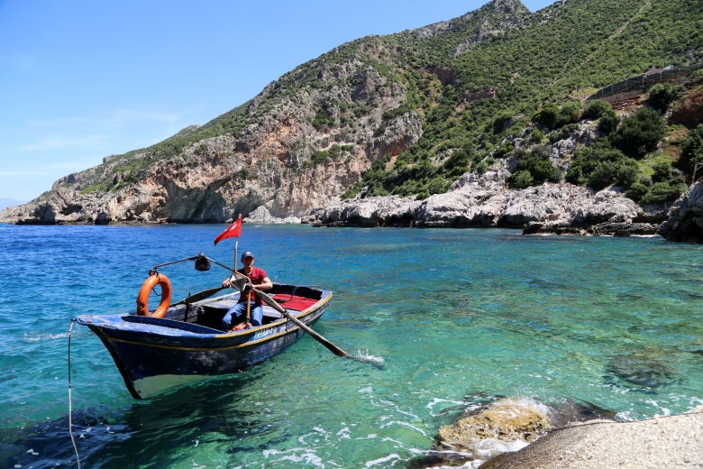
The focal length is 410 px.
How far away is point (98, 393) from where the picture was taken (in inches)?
278

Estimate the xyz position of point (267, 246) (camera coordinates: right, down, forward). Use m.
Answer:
(-6.79, 0.98, 32.94)

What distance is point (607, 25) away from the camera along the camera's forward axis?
72875 mm

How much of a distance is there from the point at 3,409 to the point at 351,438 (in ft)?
17.9

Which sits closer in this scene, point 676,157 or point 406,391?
point 406,391

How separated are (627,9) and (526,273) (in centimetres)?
8238

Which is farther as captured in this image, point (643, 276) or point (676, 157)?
point (676, 157)

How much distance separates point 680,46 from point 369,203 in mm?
45344

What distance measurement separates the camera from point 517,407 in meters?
5.95

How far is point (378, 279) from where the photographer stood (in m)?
18.0

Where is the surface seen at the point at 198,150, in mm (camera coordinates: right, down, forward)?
(-28698, -15830, 76750)

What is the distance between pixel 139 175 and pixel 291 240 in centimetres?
5404

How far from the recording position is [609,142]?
4091 cm

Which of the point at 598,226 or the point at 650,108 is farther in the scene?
the point at 650,108

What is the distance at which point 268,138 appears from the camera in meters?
78.8

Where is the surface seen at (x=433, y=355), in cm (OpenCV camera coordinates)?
(173, 257, 867)

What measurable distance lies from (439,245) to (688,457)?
2584cm

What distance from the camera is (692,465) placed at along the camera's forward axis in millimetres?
3547

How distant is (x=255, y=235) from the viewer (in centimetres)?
4488

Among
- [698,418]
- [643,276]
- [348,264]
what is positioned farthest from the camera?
[348,264]

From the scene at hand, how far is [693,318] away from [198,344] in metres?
11.7

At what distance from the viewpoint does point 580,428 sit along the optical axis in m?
5.02

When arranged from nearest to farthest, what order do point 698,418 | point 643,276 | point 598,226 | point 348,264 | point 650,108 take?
1. point 698,418
2. point 643,276
3. point 348,264
4. point 598,226
5. point 650,108
